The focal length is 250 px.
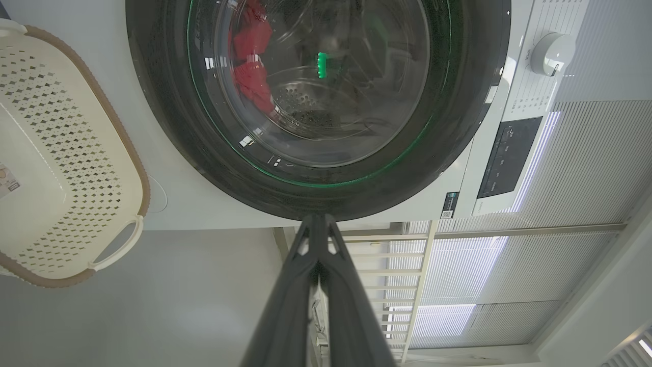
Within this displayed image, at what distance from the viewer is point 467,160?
1.309 ft

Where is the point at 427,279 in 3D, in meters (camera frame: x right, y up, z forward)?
(0.801, -0.666, 1.959)

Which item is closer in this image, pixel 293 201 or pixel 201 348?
pixel 293 201

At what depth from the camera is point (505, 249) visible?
5.849 ft

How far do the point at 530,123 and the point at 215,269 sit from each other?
1.031 m

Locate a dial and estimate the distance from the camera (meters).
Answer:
[552, 53], 0.337 meters

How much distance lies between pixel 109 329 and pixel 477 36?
0.821 metres

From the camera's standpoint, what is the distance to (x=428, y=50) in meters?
0.320

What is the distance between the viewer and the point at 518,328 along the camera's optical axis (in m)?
2.261

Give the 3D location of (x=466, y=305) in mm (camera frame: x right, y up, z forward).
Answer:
(1212, -950, 2111)

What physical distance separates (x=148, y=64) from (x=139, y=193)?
227 mm

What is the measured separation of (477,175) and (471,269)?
1.828m

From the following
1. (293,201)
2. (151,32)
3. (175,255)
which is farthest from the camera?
(175,255)

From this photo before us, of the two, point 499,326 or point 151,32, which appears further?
point 499,326

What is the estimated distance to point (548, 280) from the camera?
1.920m

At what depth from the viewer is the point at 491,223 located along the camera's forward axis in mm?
1664

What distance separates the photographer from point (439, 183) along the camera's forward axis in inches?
16.51

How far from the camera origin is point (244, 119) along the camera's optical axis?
40.8 cm
